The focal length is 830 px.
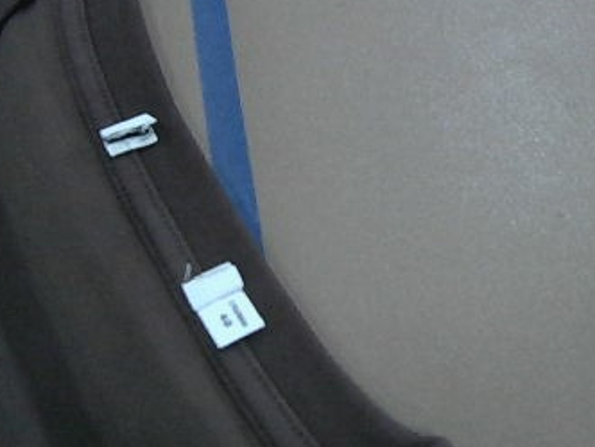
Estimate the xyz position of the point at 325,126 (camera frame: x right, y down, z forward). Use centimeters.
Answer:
(0.7, -2.6, 21.8)

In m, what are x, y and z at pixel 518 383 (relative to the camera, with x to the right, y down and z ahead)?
(0.050, 0.036, 0.186)

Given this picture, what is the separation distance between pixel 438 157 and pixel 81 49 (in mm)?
104

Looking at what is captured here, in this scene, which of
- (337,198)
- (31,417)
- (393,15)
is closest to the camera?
(31,417)

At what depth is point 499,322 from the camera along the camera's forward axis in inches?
7.57

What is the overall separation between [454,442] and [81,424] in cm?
8.4

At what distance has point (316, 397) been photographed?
0.619 feet

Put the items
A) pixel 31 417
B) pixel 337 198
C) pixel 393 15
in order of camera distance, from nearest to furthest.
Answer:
pixel 31 417 → pixel 337 198 → pixel 393 15

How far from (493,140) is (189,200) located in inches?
3.13

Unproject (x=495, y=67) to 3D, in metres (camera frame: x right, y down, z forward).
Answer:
(0.054, -0.042, 0.220)

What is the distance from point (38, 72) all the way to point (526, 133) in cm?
13.3

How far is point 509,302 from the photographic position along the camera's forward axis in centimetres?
19.4

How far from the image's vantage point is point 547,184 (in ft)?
0.67

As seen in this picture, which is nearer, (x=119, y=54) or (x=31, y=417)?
(x=31, y=417)

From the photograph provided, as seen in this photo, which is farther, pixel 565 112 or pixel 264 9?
pixel 264 9

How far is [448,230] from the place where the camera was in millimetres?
203

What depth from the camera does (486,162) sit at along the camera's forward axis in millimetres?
209

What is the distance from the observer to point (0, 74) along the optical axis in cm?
23.3

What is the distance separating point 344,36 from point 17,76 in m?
0.09

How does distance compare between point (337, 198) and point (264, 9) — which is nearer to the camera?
point (337, 198)

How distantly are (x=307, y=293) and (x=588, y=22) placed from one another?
0.359ft

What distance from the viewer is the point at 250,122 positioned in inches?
8.67

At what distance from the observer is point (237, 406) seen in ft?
0.62
